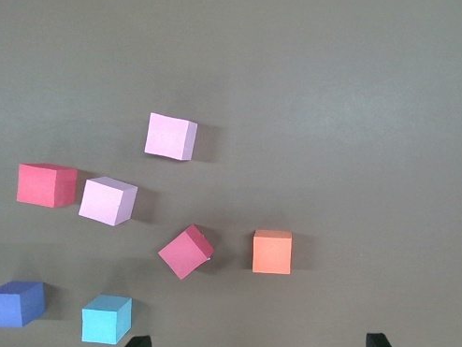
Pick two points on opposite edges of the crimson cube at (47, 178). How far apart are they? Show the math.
Physical size ~ 6.9 cm
Opposite edges: (44, 205), (49, 163)
Size in the image = sqrt((49 - 44)**2 + (205 - 163)**2) = 42 px
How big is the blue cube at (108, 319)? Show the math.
Physical size ~ 7.9 cm
Opposite edges: (82, 318), (131, 320)
Size in the image = sqrt((131 - 82)**2 + (320 - 318)**2) = 49 px
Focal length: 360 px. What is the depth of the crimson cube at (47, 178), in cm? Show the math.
Distance from the camera = focal length * physical size / size in the image = 360 * 6.9 / 42 = 59.1 cm
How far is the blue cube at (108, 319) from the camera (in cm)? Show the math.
Distance from the camera = focal length * physical size / size in the image = 360 * 7.9 / 49 = 58.0 cm
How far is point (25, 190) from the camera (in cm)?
57.0
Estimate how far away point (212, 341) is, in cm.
67.1
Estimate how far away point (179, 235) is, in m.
0.584
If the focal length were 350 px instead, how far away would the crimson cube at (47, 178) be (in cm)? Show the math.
Distance from the camera = focal length * physical size / size in the image = 350 * 6.9 / 42 = 57.5 cm
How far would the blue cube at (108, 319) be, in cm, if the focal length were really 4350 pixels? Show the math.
Distance from the camera = focal length * physical size / size in the image = 4350 * 7.9 / 49 = 701.3 cm
